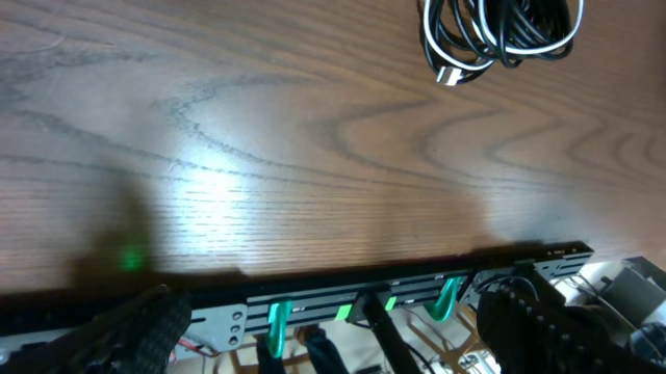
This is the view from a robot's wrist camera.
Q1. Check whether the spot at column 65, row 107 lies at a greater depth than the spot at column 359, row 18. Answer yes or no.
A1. no

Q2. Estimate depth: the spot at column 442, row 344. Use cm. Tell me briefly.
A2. Roughly 252.8 cm.

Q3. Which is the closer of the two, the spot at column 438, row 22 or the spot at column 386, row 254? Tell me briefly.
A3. That's the spot at column 438, row 22.

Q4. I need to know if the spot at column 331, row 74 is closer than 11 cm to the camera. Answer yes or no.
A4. no

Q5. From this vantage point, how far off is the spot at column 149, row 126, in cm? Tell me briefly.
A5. 22.1 cm.

